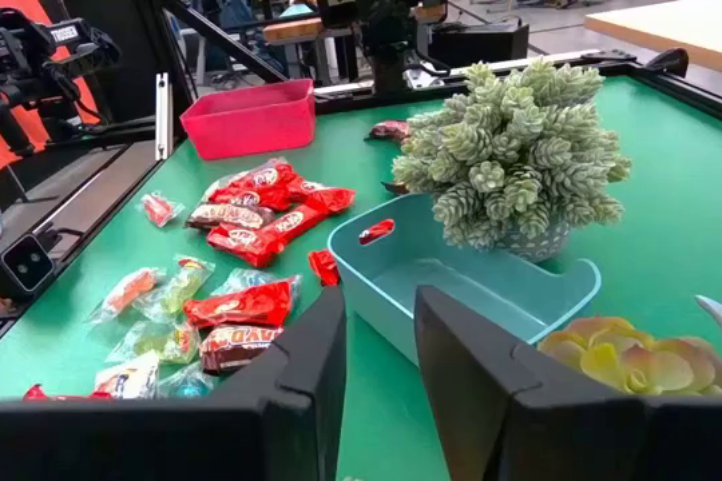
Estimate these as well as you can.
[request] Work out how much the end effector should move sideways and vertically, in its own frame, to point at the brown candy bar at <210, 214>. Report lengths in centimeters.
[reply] left 14.1, down 7.8
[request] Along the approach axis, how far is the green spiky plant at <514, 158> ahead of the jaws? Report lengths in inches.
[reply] 6.6
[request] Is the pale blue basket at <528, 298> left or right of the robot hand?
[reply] right
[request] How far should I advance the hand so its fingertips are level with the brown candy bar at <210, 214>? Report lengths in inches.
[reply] 13.0
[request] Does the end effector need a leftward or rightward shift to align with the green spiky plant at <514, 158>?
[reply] right
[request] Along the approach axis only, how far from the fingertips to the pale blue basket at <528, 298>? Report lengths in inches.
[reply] 6.2
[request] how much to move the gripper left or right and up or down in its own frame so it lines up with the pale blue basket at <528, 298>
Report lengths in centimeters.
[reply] right 11.6, down 8.2
